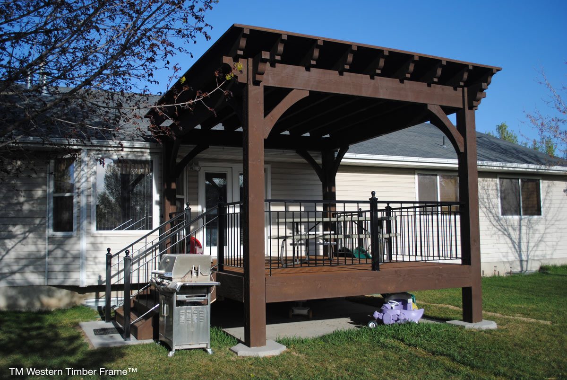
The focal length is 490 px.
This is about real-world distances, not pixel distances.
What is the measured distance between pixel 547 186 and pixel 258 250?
12351mm

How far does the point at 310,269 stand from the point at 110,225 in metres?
4.38

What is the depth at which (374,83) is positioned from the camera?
7004 millimetres

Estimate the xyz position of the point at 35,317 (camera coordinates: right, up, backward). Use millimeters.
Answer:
(-4160, -2133, -8172)

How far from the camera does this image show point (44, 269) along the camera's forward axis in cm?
904

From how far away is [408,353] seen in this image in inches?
228

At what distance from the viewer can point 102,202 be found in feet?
30.6

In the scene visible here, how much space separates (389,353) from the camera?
584 cm

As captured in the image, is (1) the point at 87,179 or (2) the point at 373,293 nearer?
(2) the point at 373,293

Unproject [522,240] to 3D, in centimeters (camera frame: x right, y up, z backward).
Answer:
(703, -149, -1430)

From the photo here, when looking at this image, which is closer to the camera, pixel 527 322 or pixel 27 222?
pixel 527 322

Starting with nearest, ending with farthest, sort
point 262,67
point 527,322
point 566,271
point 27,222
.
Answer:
point 262,67 → point 527,322 → point 27,222 → point 566,271

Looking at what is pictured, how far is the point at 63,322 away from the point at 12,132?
309 cm

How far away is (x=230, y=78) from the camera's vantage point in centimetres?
608

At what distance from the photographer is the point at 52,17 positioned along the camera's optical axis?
6258 millimetres

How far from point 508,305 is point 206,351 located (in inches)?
230

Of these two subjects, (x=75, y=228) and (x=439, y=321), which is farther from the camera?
(x=75, y=228)

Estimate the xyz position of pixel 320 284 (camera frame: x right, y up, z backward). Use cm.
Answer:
(48, -124, -644)

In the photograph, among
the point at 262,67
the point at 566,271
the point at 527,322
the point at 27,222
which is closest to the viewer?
the point at 262,67

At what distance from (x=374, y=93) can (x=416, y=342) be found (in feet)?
11.3

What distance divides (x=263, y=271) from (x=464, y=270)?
333 cm

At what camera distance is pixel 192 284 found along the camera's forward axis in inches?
231

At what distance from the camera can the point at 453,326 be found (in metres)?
7.08
